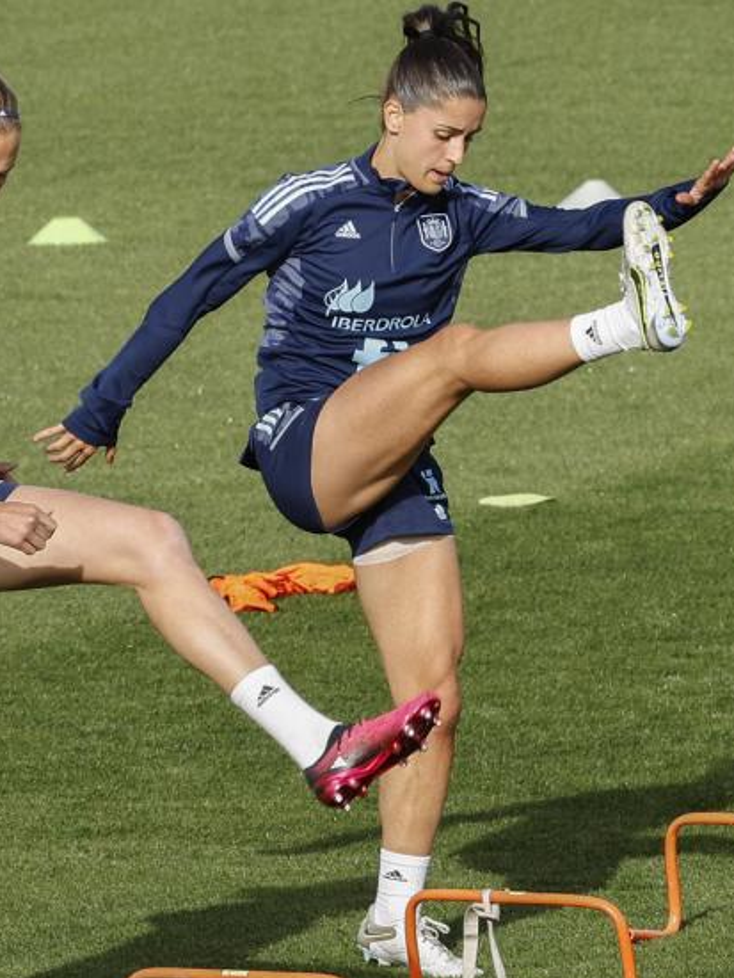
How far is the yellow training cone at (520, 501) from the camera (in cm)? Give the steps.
Endpoints: (478, 504), (553, 498)
True size ≈ 36.1 cm
Size in the image = √((553 - 478)² + (504 - 498)²) = 75 px
Focal length ≈ 5910 px
Depth = focal length · true size / size in the image = 5910 · 36.1 / 75 = 2844.7 cm
